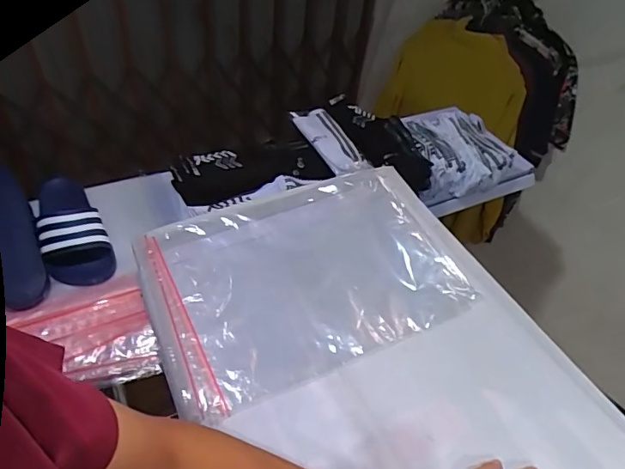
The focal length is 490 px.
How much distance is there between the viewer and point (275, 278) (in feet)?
2.327

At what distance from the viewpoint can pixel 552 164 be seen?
1.536m

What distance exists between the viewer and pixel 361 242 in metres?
0.744

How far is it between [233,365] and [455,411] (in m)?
0.269

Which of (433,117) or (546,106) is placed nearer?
(433,117)

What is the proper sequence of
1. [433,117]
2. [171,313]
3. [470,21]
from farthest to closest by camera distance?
1. [470,21]
2. [433,117]
3. [171,313]

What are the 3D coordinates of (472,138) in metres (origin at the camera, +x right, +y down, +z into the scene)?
(0.334, -0.200, 1.029)

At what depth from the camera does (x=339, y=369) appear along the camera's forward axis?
2.013 feet

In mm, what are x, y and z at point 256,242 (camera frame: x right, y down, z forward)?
(-84, 12, 738)

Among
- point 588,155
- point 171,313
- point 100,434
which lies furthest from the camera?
point 588,155

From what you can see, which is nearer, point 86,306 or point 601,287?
point 86,306

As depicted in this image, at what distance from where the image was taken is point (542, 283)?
5.536 ft

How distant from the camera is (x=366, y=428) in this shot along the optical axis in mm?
565

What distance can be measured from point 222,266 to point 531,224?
127.3 centimetres

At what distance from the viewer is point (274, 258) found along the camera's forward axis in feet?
2.385

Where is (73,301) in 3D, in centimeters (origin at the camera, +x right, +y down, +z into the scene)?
(-36.0, 10.0, 74.3)

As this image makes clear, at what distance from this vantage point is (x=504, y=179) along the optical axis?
1063mm

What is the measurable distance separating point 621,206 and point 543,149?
284 mm

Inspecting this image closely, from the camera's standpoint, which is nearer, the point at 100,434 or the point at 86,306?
the point at 100,434

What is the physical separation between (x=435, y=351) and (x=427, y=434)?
4.21 inches

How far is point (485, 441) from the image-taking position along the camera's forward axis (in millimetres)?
561

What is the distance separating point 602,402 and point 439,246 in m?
0.289
